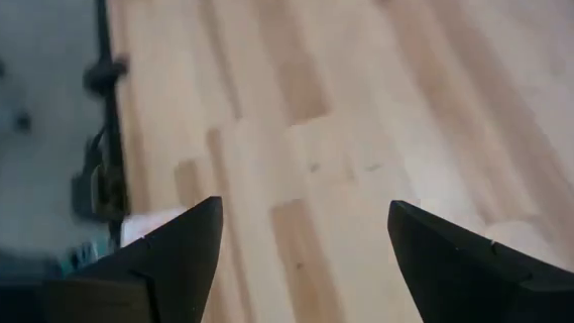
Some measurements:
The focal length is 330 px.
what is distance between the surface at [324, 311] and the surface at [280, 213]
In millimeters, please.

93

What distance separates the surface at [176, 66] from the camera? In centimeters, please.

38.8

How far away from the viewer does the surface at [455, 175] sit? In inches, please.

11.8

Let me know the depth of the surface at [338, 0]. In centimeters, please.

37.8

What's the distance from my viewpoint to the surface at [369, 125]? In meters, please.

0.326

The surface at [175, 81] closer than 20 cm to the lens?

no

